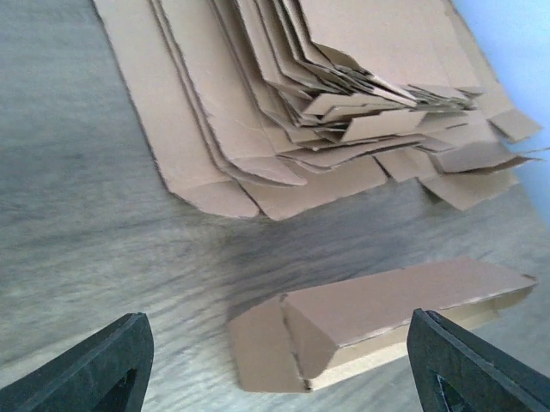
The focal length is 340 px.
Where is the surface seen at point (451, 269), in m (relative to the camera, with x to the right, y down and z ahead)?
(0.126, 0.044, 0.244)

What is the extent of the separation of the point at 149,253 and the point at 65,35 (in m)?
0.204

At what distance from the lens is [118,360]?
0.076m

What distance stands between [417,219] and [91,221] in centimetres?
33.8

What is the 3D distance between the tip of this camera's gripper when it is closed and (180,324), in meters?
0.171

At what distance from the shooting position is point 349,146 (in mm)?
339

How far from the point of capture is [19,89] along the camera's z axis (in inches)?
9.93

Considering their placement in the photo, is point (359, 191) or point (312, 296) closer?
point (312, 296)

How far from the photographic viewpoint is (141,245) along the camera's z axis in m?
0.250

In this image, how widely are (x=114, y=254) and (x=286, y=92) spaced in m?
0.203

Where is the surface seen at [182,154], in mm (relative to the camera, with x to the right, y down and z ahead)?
(-82, -46, 287)

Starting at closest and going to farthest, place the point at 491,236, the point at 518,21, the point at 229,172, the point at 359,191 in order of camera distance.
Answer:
the point at 229,172, the point at 359,191, the point at 491,236, the point at 518,21

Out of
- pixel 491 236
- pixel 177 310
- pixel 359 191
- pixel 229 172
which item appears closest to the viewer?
pixel 177 310

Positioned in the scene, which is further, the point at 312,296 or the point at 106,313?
the point at 106,313

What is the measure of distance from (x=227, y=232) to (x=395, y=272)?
0.137 metres

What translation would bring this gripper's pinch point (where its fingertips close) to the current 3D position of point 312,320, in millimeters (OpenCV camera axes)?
(16, 20, 70)

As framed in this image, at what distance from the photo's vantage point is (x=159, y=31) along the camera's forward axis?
32.4cm

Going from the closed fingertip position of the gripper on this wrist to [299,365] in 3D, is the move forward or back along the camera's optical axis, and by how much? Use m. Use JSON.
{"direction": "forward", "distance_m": 0.079}

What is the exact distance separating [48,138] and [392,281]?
10.50 inches

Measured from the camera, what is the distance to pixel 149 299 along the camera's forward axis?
0.239 metres

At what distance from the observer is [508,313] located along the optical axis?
40.9cm

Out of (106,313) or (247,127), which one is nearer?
(106,313)

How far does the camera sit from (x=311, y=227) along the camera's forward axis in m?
0.326

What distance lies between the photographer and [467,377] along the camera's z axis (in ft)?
0.219

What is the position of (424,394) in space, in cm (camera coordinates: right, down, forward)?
(3.7, 4.8, 8.5)

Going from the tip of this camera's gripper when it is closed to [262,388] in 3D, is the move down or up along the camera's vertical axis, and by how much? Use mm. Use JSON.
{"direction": "down", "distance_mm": 80}

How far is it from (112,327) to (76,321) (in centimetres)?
16.7
